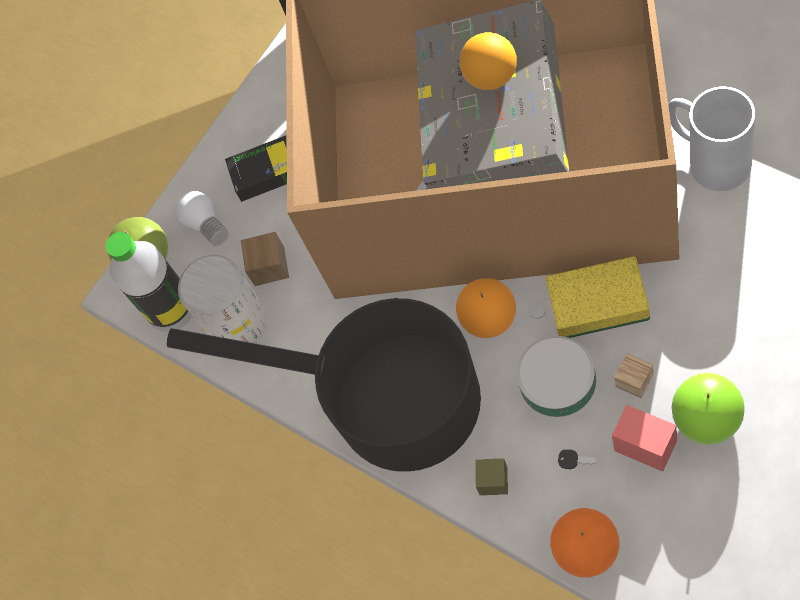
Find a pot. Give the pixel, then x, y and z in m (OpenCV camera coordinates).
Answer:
[380, 380], at (-0.022, 0.091, 1.654)

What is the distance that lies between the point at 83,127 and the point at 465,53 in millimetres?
1266

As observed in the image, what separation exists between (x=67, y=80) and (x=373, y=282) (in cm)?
125.1

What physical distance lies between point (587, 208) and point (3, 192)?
4.702 ft

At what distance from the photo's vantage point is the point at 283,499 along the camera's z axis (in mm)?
2291

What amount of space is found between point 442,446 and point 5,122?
1453mm

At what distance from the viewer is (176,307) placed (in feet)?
5.568

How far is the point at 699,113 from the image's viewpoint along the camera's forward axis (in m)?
1.631

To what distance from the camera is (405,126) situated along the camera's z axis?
1.788 m

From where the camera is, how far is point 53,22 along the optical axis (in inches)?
109.16

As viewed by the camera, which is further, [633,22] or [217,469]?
[217,469]

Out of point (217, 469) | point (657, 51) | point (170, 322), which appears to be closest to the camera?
point (657, 51)

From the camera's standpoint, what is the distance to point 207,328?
5.432 feet

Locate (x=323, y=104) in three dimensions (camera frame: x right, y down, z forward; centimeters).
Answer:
(-9.1, -23.3, 174.1)

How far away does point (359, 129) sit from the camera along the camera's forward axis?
179.8 cm

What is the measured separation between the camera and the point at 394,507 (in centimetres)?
225.2

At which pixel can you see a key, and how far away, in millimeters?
[573,459], 1574 millimeters

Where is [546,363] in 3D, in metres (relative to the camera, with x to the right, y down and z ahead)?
(0.160, 0.069, 1.592)

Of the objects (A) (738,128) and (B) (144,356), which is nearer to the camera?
(A) (738,128)
